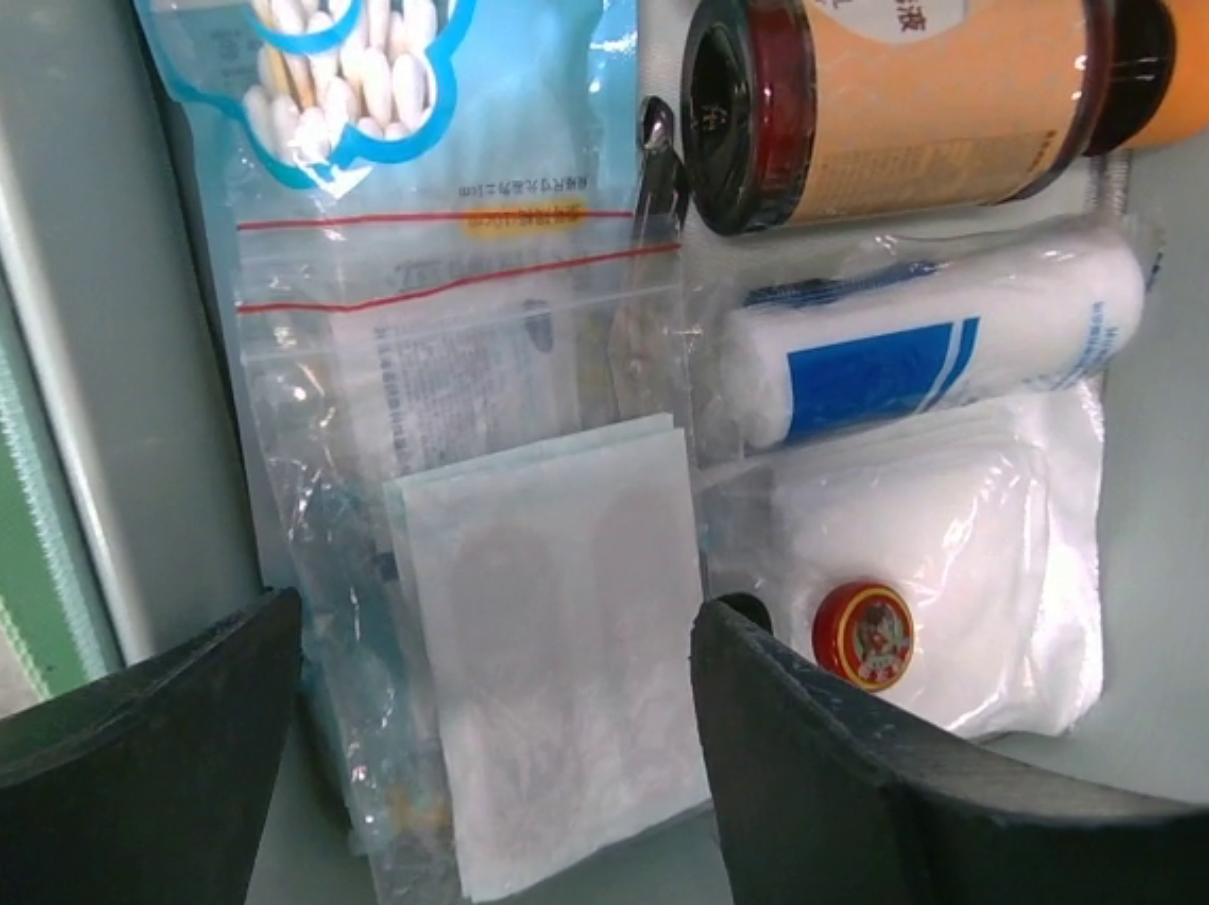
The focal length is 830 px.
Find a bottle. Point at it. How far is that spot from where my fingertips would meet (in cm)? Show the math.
Where the fingertips would meet: at (492, 614), depth ≈ 14.9 cm
Bottle: at (823, 107), depth ≈ 14.1 cm
Forward = object depth - fingertip depth = 14.1 - 14.9 = -0.8 cm
Right of the fingertips ≈ 5.7 cm
Down from the fingertips ≈ -8.7 cm
Straight-line distance = √(forward² + right² + down²) = √((-0.8)² + 5.7² + (-8.7)²) = 10.4 cm
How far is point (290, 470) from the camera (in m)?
0.163
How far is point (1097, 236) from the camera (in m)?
0.176
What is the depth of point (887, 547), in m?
0.201
